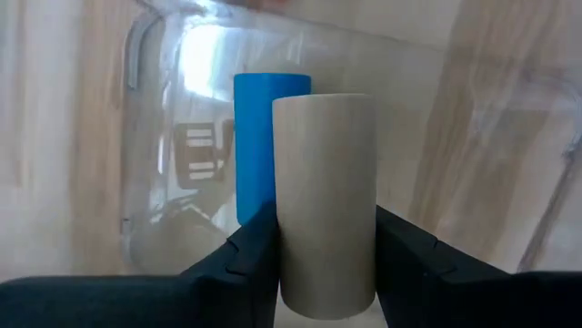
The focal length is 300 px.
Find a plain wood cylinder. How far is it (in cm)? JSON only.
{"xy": [324, 123], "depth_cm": 7.4}
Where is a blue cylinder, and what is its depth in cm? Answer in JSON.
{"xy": [259, 87], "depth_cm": 10.6}
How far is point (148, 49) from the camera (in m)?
0.129
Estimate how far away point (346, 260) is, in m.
0.079
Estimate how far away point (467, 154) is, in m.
0.160
